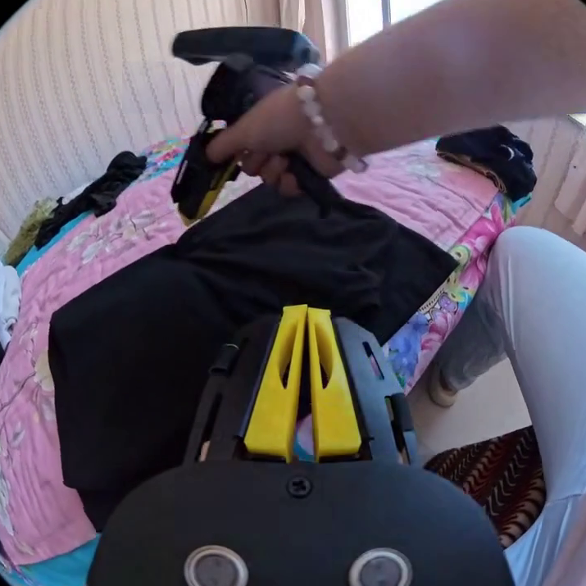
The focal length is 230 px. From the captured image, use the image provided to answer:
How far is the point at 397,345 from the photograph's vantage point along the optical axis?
211 millimetres

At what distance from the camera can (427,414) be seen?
0.599 m

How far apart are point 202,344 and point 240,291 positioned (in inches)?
2.57

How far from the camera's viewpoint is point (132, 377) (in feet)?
0.589

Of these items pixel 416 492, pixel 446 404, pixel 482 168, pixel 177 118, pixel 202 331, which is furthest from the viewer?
pixel 177 118

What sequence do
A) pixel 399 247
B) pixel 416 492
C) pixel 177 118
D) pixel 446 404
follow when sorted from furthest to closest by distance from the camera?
pixel 177 118, pixel 446 404, pixel 399 247, pixel 416 492

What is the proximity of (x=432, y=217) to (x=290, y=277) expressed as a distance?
24.1 centimetres

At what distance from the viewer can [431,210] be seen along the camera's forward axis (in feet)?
1.011

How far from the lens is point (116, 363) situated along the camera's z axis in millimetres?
188

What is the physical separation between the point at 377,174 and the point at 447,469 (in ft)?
2.109

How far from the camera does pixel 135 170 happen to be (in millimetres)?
738

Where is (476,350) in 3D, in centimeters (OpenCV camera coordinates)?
(40.5, 12.3, 40.0)

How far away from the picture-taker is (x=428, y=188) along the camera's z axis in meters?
0.351

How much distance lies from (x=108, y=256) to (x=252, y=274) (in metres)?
0.332

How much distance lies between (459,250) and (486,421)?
0.701 m

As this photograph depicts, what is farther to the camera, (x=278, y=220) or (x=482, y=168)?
(x=482, y=168)

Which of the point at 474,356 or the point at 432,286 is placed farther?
the point at 474,356

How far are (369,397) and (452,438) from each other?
788mm

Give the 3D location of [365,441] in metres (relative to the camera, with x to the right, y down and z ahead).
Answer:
(0.021, 0.044, 0.058)

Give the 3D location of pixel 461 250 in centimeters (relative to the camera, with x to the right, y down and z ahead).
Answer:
(23.9, -6.4, 27.2)

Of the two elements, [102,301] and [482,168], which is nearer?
[102,301]

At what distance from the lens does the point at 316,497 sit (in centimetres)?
4.0

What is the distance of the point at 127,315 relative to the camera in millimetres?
227
